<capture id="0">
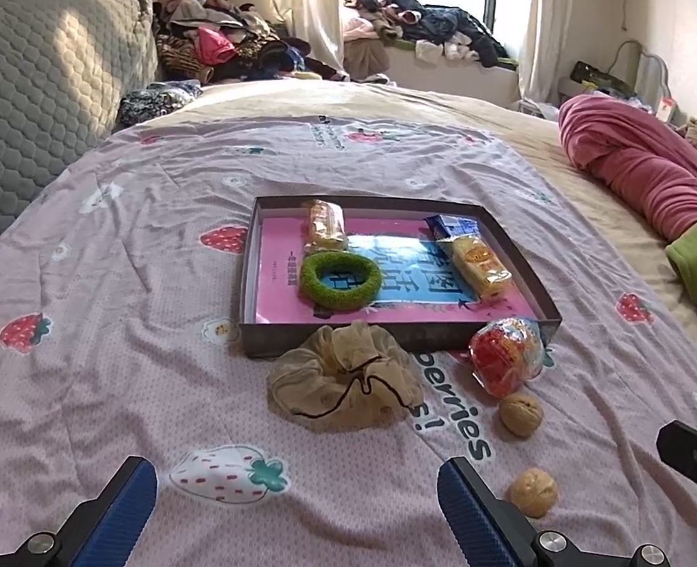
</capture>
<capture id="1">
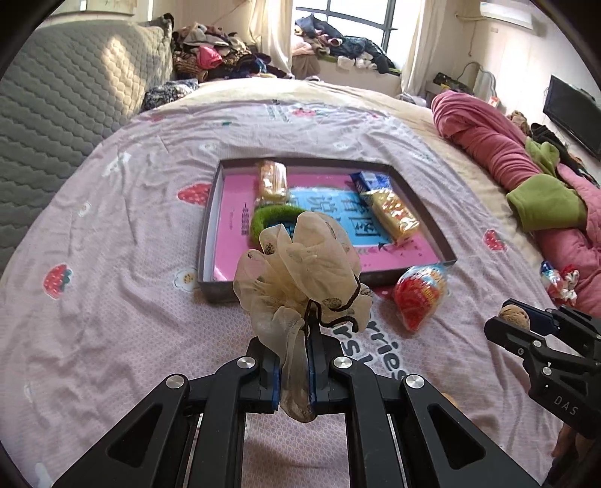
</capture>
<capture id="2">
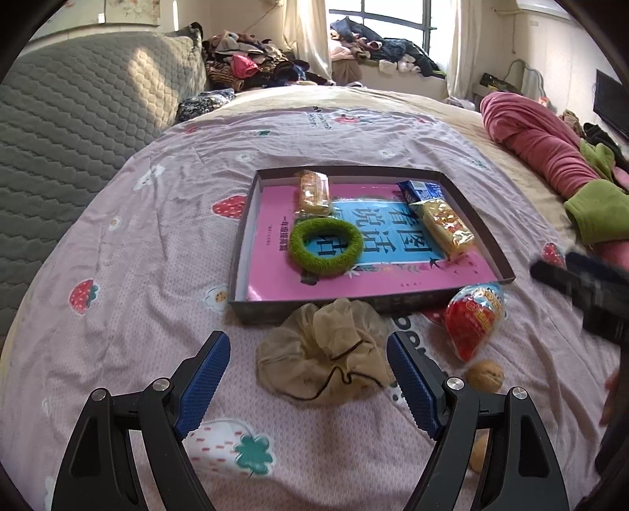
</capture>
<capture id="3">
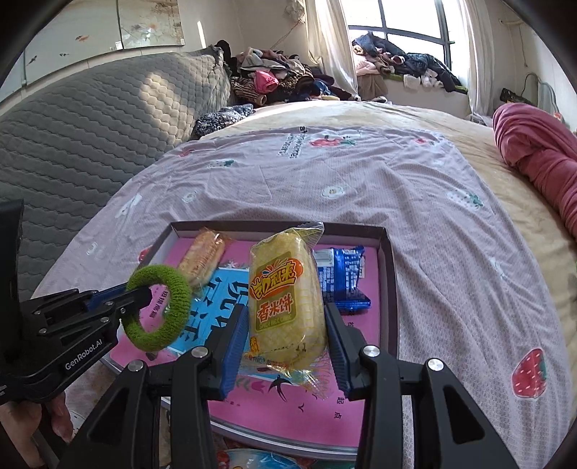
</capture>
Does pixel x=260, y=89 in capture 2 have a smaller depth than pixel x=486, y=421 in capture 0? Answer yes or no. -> no
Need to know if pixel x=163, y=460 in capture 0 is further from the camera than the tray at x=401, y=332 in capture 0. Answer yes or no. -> no
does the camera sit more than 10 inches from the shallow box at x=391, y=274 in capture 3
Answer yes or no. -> no
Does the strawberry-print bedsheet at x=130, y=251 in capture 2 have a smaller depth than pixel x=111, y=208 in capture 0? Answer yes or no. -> yes
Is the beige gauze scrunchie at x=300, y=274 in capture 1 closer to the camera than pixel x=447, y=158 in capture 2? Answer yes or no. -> yes
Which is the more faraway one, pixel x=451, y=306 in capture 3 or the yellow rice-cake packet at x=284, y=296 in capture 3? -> pixel x=451, y=306 in capture 3
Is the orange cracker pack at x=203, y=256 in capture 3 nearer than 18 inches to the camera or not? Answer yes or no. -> yes
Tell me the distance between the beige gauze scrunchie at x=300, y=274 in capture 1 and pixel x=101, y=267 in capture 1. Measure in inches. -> 10.7 inches
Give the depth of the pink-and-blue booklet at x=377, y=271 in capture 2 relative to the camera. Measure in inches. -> 9.8 inches
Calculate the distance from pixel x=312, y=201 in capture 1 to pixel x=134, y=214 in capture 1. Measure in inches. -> 10.6 inches
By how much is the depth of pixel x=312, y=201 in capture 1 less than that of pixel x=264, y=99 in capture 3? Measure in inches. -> 37.6 inches
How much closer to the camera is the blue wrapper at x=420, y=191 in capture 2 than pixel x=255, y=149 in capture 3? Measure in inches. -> 8.6 inches
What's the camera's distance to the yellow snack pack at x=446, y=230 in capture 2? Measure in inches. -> 9.9 inches
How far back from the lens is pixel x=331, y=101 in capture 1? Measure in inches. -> 32.2 inches
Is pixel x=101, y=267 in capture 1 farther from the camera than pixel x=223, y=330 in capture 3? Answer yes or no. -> yes
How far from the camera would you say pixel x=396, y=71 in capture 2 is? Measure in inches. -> 72.7 inches
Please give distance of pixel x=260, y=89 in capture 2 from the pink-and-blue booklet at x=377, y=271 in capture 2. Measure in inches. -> 58.8 inches
